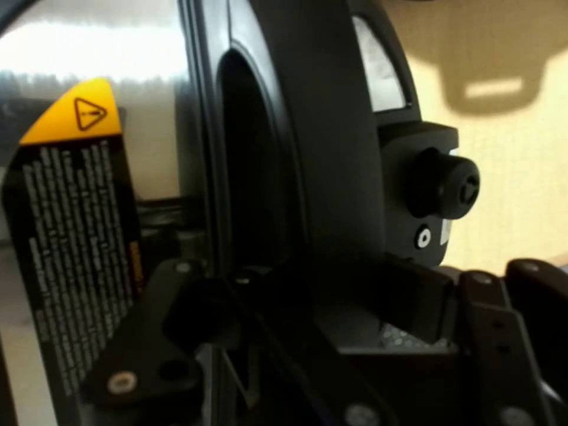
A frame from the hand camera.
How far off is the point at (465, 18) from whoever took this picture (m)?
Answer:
Approx. 0.357 m.
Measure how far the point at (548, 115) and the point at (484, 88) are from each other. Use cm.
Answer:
Approx. 6.9 cm.
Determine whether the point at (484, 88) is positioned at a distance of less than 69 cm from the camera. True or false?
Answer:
True.
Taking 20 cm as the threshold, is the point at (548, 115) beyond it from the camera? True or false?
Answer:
True.
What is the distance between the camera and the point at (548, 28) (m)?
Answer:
Approx. 0.373 m.
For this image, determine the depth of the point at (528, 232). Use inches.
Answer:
Approx. 16.9 in.
